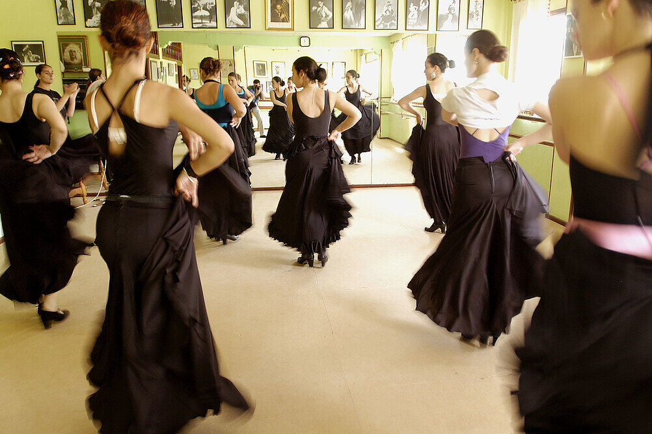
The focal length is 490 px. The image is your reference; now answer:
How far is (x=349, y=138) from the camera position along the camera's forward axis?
7.72 m

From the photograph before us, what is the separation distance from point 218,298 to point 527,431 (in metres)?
2.64

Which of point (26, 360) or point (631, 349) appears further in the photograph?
point (26, 360)

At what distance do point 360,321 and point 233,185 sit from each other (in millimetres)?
1316

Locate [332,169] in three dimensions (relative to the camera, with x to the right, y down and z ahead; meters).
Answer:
(0.05, -0.39, 3.94)

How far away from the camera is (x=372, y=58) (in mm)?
6624

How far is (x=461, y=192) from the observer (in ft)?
9.11

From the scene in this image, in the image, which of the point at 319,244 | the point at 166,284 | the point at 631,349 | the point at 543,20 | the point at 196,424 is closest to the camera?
the point at 631,349

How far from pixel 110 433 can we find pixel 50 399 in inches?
27.5

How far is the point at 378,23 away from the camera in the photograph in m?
6.55

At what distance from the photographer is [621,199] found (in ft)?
3.34

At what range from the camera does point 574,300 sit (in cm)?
109

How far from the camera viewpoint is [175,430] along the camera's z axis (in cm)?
194

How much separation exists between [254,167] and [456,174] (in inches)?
225

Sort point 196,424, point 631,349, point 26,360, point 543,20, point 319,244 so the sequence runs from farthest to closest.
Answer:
point 543,20 → point 319,244 → point 26,360 → point 196,424 → point 631,349

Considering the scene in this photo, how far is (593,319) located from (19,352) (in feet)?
9.92

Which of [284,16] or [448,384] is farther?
[284,16]

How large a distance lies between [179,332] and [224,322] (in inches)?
51.7

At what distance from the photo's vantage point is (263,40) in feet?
20.6

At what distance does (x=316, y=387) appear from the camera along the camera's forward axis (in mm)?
2450

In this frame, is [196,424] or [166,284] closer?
[166,284]

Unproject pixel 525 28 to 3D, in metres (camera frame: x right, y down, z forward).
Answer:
(2.60, -2.46, 6.25)

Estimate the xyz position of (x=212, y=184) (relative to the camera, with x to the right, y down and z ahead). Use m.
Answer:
(-0.54, -0.16, 2.32)
